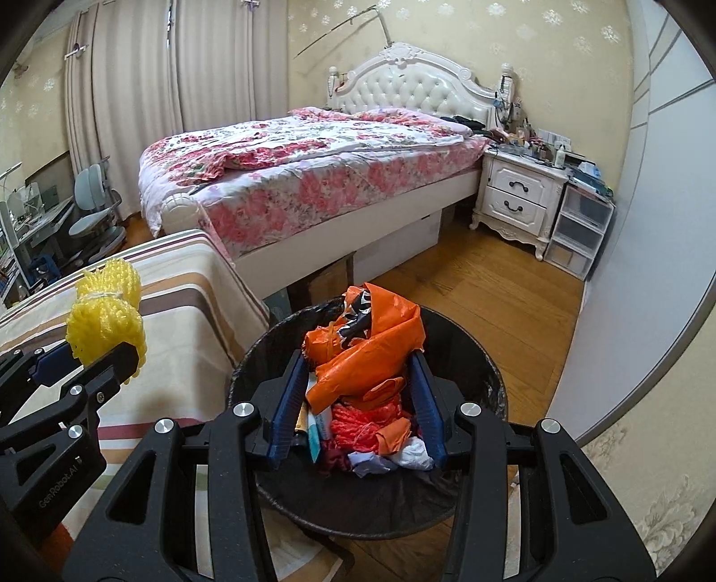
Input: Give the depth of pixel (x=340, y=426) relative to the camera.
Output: 12in.
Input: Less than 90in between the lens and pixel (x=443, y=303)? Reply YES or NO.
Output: YES.
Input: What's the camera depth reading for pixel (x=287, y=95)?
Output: 100in.
